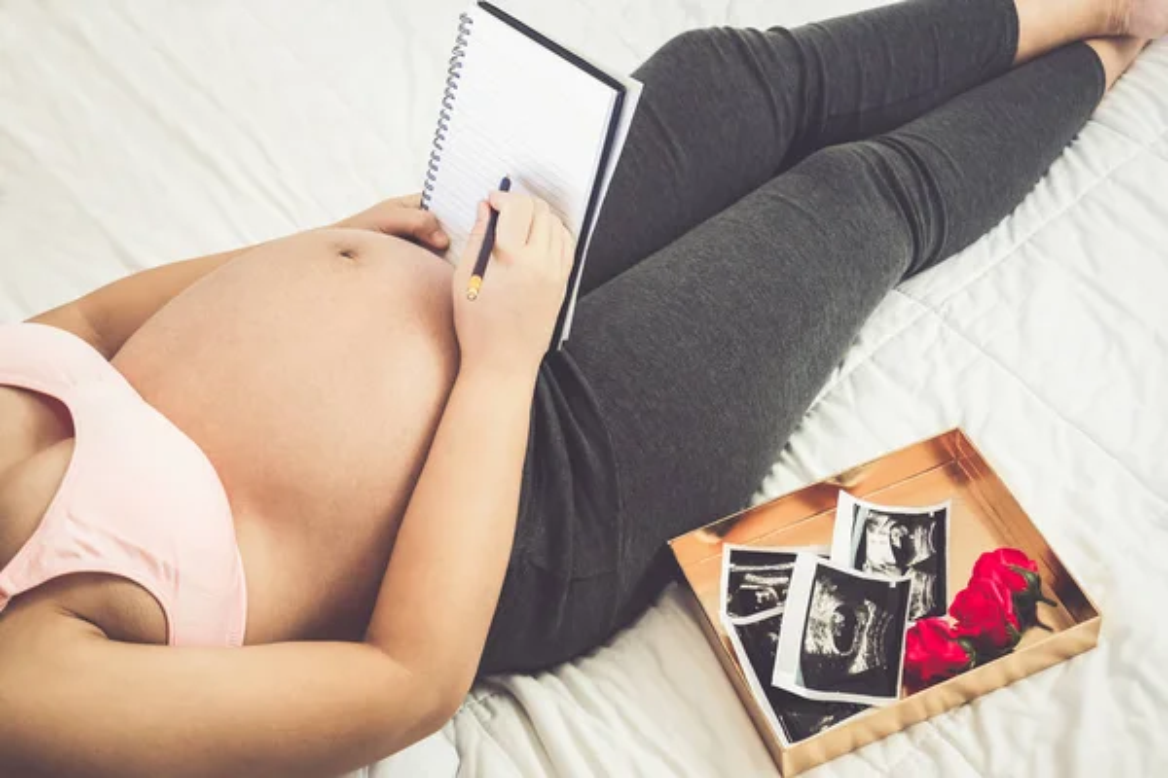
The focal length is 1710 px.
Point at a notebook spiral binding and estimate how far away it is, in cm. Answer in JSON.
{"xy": [446, 104], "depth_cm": 141.7}
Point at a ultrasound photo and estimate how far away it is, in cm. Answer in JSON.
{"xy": [841, 635], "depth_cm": 138.9}
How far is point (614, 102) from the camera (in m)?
1.292
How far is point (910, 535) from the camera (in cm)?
146.0
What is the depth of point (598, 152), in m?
1.317
